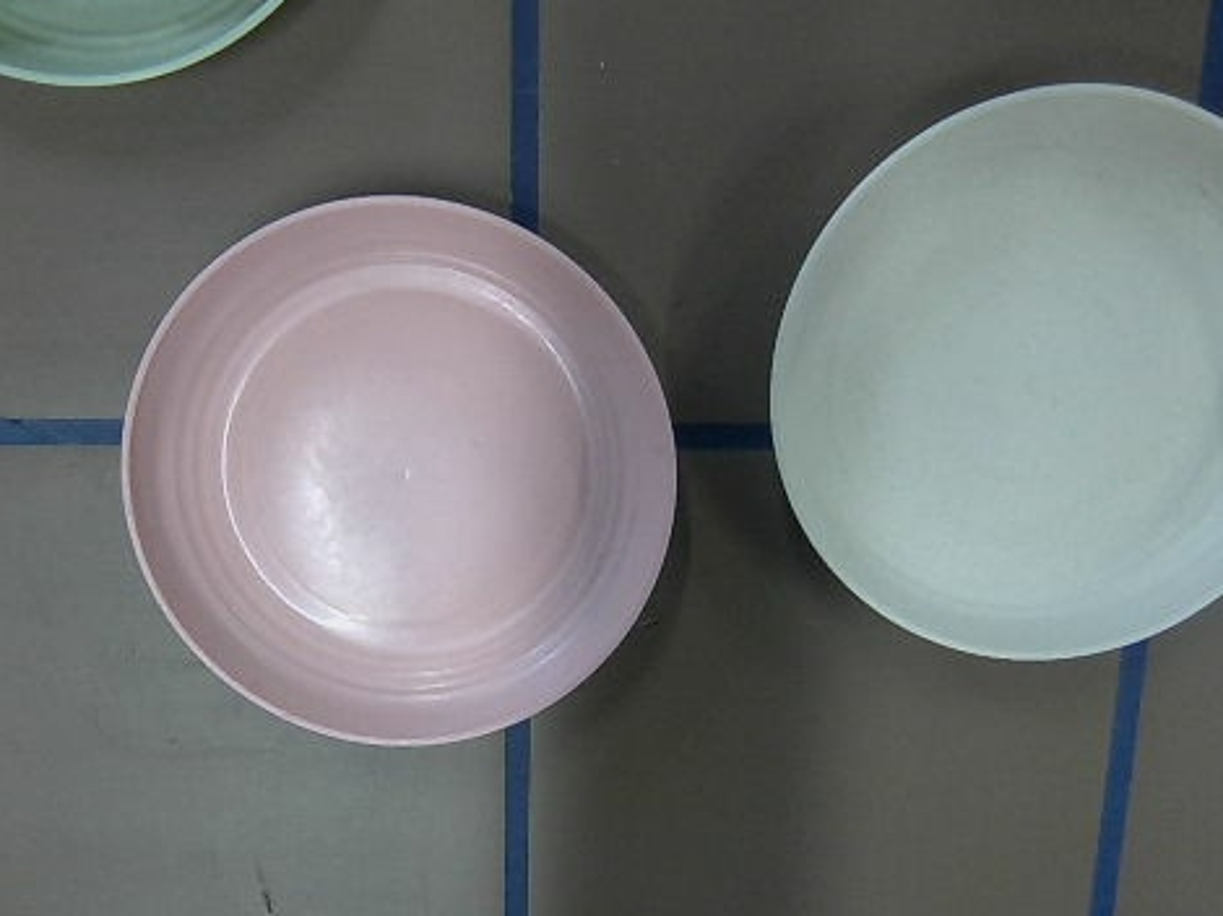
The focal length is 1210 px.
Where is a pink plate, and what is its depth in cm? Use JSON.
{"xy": [396, 467], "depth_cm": 45.8}
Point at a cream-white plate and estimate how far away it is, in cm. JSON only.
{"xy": [1052, 368], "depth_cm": 44.1}
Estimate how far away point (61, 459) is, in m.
0.464
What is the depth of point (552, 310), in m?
0.441
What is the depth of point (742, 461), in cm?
45.9
